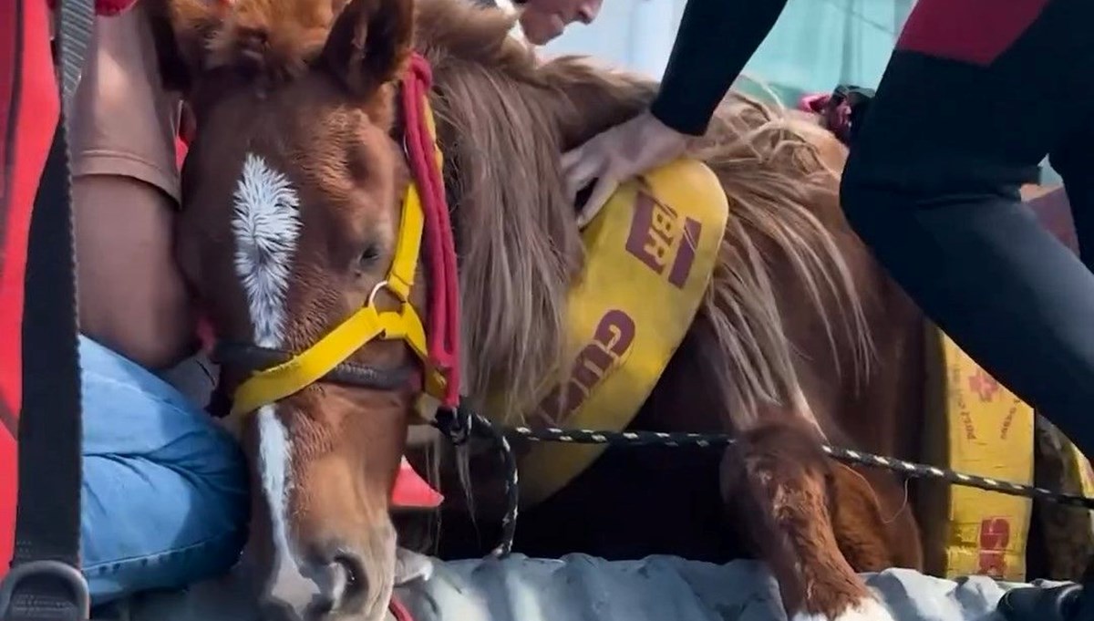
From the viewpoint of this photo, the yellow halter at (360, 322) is 2.19 m away.
